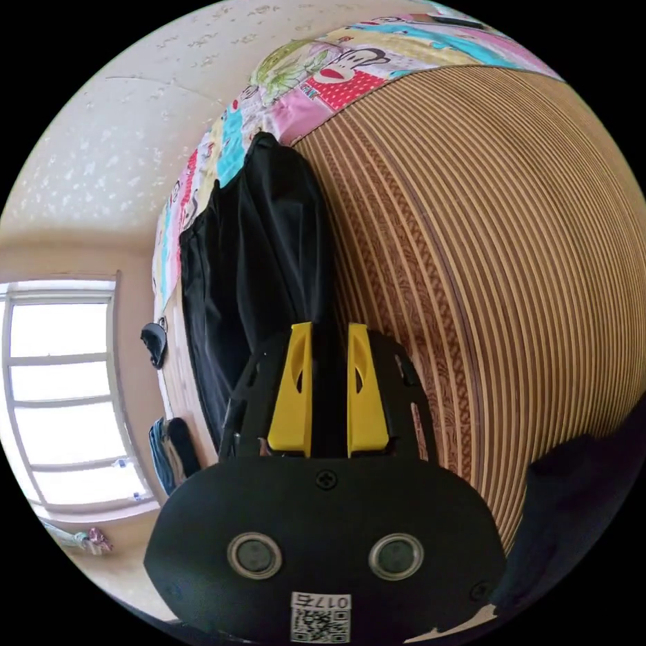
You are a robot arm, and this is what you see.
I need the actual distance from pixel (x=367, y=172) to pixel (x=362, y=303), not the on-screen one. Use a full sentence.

The real-world distance between pixel (x=367, y=172) and pixel (x=362, y=303) is approximately 6.0 inches.

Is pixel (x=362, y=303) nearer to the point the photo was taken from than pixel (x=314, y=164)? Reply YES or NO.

YES

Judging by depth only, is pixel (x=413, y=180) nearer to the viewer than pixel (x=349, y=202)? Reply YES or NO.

YES

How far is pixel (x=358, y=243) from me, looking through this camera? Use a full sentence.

The distance from the camera to pixel (x=358, y=243) is 7.4 inches.

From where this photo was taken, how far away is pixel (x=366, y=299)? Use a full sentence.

From where the picture was taken, pixel (x=366, y=299) is about 7.2 inches away.

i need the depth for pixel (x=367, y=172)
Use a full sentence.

The camera sees pixel (x=367, y=172) at a depth of 6.9 inches.

